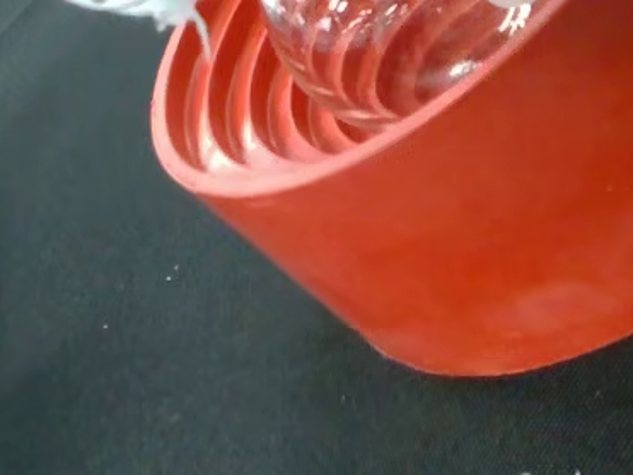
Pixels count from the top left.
Could you work out the distance between the point at (284, 94) and the point at (33, 450), in cm? Roughly is fine. Leave out the unit. Answer: 11
Is the point at (284, 94) nearer to the camera than the point at (33, 450), or the other way round? Answer: point at (284, 94)
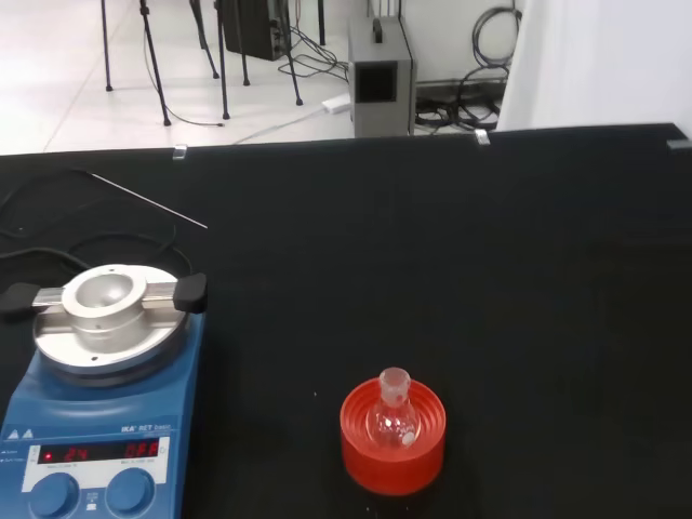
Could you work out the distance between the point at (600, 490) and the point at (553, 157), in cm? Roughly is fine. Leave out the unit. Answer: 60
Is the point at (172, 453) nearer to the camera than the point at (92, 163), or the other way round? Answer: point at (172, 453)
